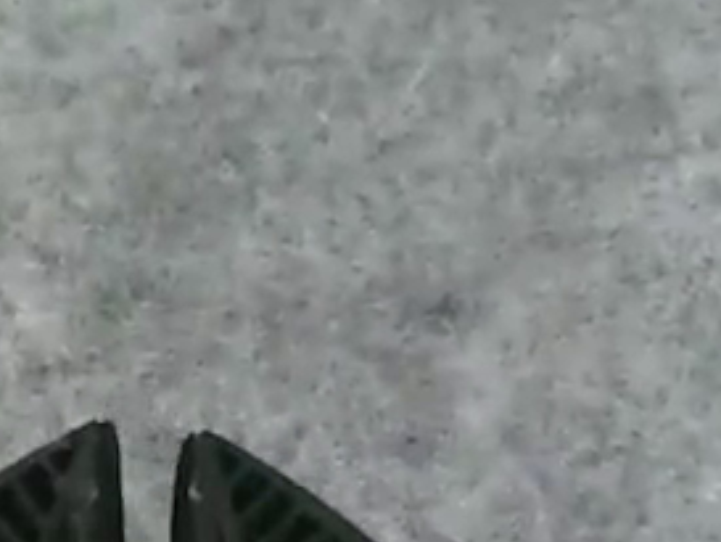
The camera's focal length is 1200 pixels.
depth from camera for the point at column 283, row 154

The range from the camera to the point at column 283, row 154 is 14.3 centimeters.

depth from camera for the point at column 447, row 27

The range from the camera to the point at column 447, row 27 is 14.5 centimeters.

depth from camera for the point at column 225, row 363

The range from the camera to the point at column 225, row 363 is 14.5 centimeters.

depth from camera for the point at column 360, row 104

The range from the camera to the point at column 360, row 104 is 14.4 centimeters.

depth from camera for the point at column 130, row 474

The range from the camera to the point at column 130, row 474 is 14.5 centimeters.

depth from camera for the point at column 120, row 292

The range from the camera to the point at column 120, row 292 is 14.2 centimeters.

Find the depth of the point at column 220, row 252.

The distance between the lens and the point at column 220, row 252 is 14.4 centimeters.

